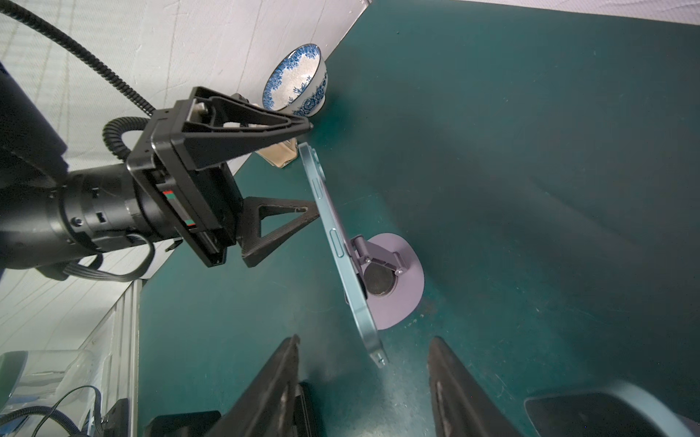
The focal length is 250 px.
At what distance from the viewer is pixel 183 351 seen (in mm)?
383

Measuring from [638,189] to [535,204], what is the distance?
0.062 metres

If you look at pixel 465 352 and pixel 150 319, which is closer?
pixel 465 352

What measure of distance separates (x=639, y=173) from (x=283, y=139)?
0.834 feet

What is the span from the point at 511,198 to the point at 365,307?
17.5cm

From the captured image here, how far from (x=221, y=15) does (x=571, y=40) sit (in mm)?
464

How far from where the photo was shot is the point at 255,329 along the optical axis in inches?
12.53

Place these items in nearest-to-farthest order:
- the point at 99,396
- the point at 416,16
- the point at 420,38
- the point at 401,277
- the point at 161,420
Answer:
the point at 161,420 < the point at 401,277 < the point at 420,38 < the point at 416,16 < the point at 99,396

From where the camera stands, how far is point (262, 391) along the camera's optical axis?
2.66 inches

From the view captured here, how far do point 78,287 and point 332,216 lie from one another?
64.6cm

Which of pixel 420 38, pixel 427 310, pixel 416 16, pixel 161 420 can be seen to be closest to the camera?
pixel 161 420

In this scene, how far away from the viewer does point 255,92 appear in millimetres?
467

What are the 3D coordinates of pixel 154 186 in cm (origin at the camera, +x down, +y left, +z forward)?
(-1.8, 11.4, 15.1)

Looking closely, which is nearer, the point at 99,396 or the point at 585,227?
the point at 585,227

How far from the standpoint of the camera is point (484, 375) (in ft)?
0.586

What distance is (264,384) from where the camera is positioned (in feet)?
0.229

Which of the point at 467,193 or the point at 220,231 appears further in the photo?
the point at 467,193

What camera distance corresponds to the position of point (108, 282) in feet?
1.752

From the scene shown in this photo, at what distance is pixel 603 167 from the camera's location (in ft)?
0.586

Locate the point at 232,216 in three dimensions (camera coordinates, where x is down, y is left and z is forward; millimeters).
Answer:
(-2, 101, 219)

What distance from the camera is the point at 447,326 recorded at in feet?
0.664

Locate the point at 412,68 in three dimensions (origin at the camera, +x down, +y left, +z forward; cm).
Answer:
(-19.4, -8.7, 32.9)

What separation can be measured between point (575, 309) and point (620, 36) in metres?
0.232
